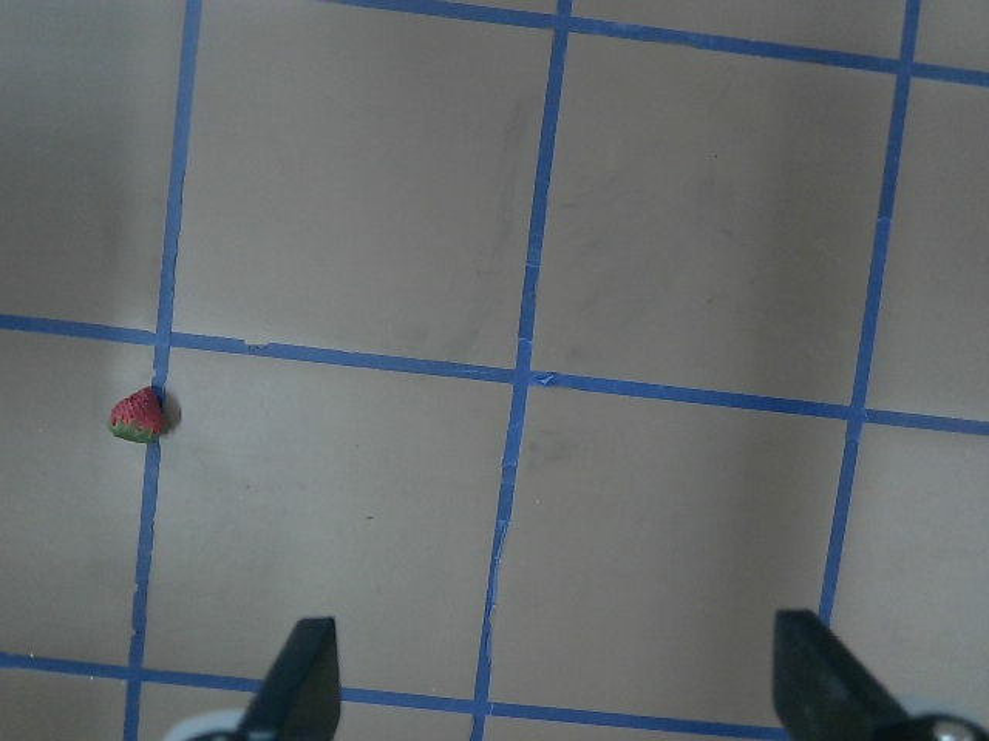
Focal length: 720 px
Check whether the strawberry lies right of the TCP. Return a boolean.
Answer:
false
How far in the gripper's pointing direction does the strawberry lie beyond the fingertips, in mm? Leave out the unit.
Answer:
300
